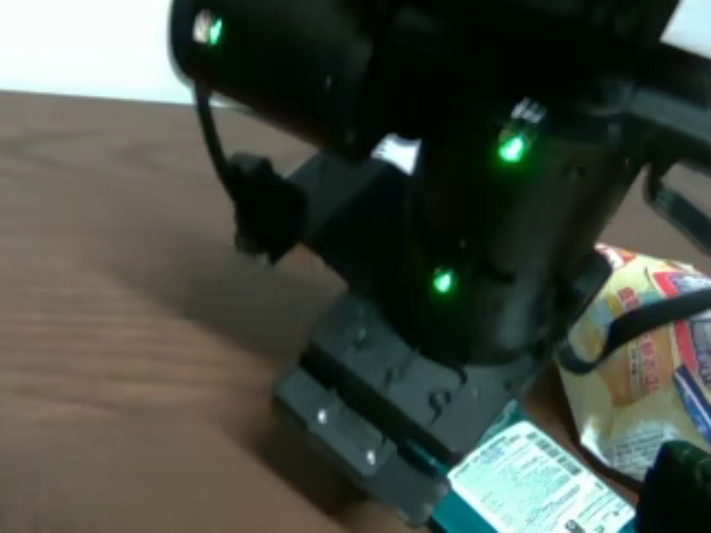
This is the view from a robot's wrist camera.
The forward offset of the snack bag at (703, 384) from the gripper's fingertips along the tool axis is 7.4 in.
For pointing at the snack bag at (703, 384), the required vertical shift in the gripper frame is down.
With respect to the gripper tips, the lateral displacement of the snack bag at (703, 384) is 7.3 in right.
